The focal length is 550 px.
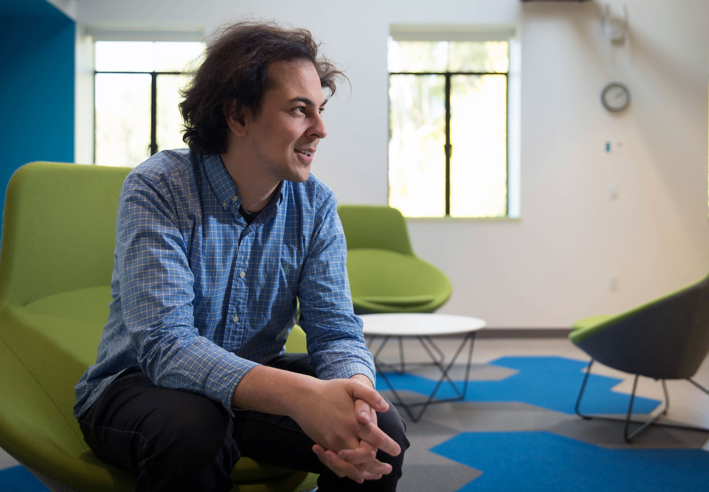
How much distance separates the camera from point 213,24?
4684 mm

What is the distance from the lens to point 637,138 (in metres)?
4.73

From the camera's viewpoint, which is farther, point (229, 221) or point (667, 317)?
point (667, 317)

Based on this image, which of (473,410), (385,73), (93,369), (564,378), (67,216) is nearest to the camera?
(93,369)

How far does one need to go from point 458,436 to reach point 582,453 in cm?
47

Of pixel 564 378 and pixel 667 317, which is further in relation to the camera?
pixel 564 378

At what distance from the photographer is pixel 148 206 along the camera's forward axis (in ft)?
3.32

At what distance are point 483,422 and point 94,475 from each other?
1851mm

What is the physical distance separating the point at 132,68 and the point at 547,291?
414cm

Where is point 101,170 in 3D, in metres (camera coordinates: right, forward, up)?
(-0.64, 1.40, 0.19)

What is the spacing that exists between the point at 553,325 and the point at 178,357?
4325mm

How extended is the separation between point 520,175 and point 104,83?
3.77 m

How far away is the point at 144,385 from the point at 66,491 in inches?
8.9

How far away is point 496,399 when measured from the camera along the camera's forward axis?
2787mm

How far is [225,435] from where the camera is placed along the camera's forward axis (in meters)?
0.89

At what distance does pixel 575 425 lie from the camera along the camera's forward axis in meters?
2.39

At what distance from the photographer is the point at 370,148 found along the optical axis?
15.3 ft

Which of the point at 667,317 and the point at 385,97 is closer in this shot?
the point at 667,317

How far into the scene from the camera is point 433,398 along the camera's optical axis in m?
2.78

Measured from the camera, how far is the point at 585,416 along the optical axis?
2.49 metres

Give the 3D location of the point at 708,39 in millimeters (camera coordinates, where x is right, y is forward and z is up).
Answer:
(2994, 4688, 1746)

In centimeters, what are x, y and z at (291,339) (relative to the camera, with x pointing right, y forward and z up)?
(-16, 141, -24)

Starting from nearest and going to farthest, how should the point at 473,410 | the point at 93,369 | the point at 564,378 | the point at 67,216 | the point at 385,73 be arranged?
1. the point at 93,369
2. the point at 67,216
3. the point at 473,410
4. the point at 564,378
5. the point at 385,73
